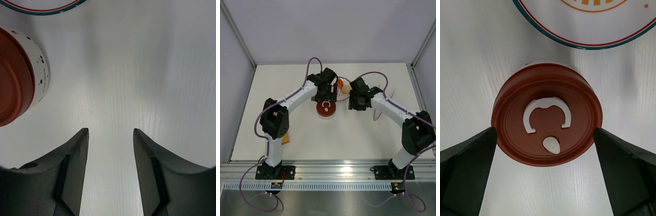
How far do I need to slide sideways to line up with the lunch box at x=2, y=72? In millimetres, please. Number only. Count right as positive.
-107

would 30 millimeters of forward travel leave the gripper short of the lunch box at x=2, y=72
yes

